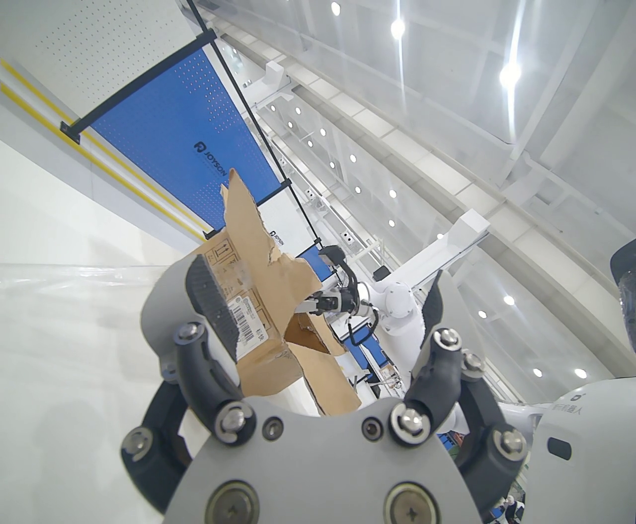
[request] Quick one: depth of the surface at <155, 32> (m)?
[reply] around 1.328 m
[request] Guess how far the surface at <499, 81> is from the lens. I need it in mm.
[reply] around 3512 mm
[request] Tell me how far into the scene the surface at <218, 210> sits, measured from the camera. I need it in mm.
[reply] around 2584 mm
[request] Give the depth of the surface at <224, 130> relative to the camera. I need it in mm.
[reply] around 1992 mm
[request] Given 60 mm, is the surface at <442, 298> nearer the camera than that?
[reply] nope
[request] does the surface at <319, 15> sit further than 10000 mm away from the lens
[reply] nope
